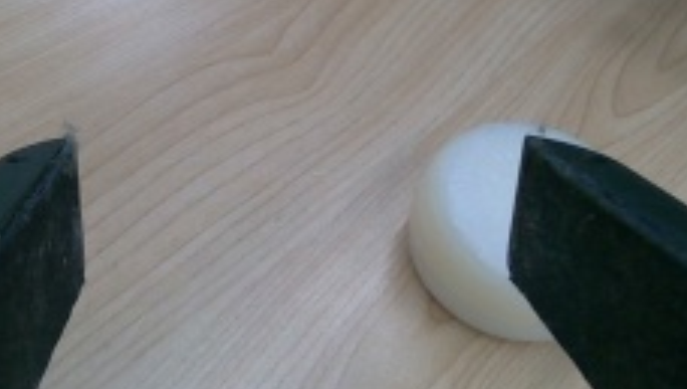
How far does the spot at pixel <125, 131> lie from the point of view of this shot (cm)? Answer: 23.5 cm
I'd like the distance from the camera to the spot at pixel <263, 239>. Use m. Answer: 0.220 m
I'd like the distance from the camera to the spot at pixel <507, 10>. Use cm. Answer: 30.8 cm
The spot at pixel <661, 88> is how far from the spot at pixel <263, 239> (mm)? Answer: 182 mm
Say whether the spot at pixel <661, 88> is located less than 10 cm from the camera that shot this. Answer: no
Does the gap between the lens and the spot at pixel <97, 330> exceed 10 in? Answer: no
